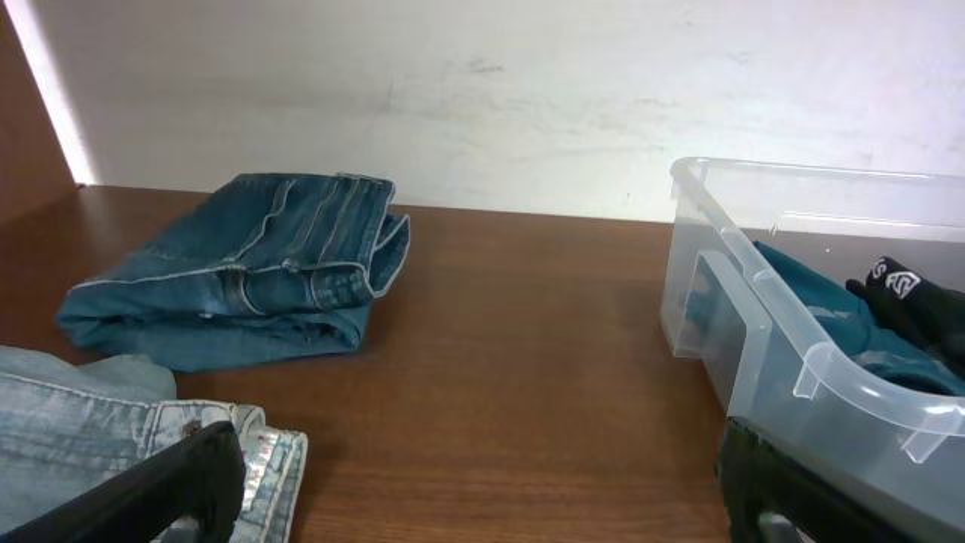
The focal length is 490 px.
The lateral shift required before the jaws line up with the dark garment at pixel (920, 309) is 0.293 metres right.
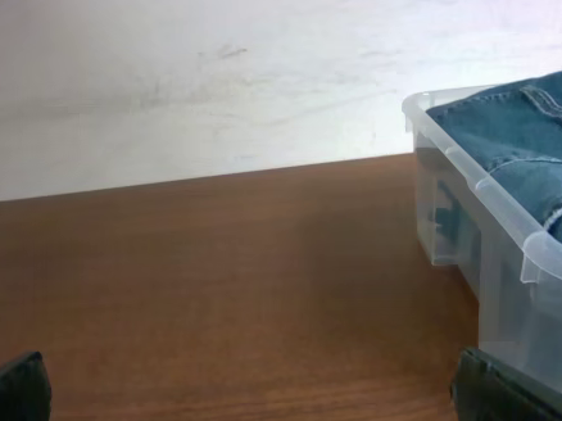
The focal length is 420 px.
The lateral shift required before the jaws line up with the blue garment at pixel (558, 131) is 0.209 metres right.
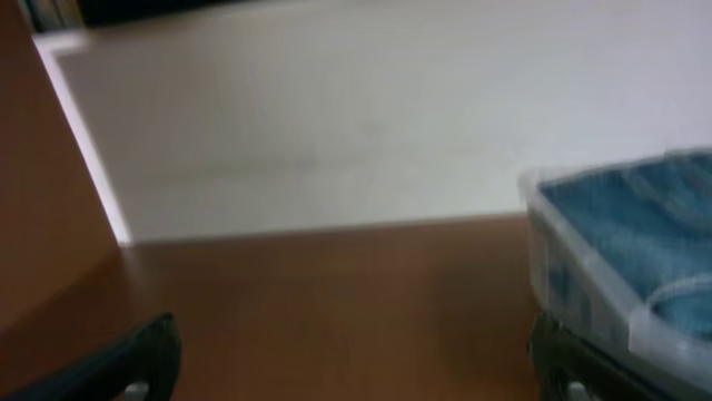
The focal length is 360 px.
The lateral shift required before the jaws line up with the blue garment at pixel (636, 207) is 0.238 metres right.
